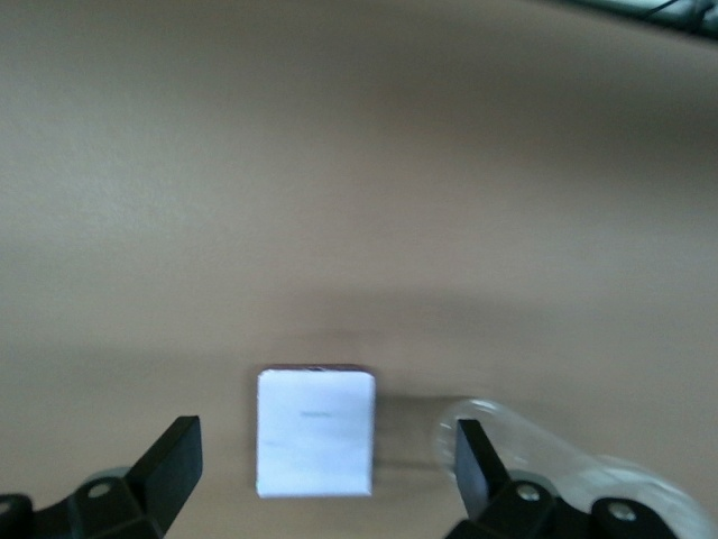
**Question:** Are you pointing at the phone at 314,432 closely enough that the miss is under 0.04m?
**Answer:** no

**Question:** how far is the phone at 314,432 in front of gripper along the direction its pointing
I need it in metres.
**Answer:** The gripper's remaining advance to be level with the phone at 314,432 is 0.118m.

